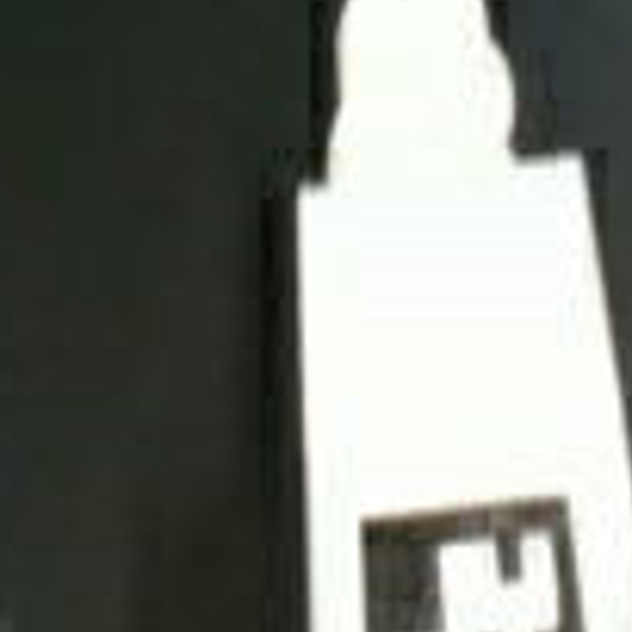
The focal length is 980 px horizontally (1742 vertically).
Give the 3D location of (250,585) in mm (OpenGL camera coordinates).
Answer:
(-8, -19, -123)

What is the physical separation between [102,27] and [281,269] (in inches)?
1.61

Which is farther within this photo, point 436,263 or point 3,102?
point 3,102

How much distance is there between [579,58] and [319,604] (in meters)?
0.079

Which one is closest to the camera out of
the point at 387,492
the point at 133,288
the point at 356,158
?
the point at 387,492

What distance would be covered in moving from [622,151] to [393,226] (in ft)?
0.175

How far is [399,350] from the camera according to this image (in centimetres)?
9.9

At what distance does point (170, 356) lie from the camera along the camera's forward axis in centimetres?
13.5

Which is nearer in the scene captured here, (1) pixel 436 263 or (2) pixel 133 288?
(1) pixel 436 263

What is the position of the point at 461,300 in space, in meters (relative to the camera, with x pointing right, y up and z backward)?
(0.015, 0.001, -0.100)

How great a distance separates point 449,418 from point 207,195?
0.059 m

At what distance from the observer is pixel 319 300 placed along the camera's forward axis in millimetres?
102

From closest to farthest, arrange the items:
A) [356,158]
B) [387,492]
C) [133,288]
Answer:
[387,492] → [356,158] → [133,288]

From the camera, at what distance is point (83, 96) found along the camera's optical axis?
6.00 inches

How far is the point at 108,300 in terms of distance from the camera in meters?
0.139

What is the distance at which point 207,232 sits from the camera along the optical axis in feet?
0.465

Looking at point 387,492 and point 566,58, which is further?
point 566,58

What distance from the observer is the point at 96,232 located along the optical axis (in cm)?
14.3

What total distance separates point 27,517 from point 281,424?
0.108 ft

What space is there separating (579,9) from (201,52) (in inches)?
2.36

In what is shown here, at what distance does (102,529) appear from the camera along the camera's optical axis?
0.128m

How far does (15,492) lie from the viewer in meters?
0.130

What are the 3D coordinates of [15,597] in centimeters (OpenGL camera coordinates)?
(-3.7, -1.9, -12.5)
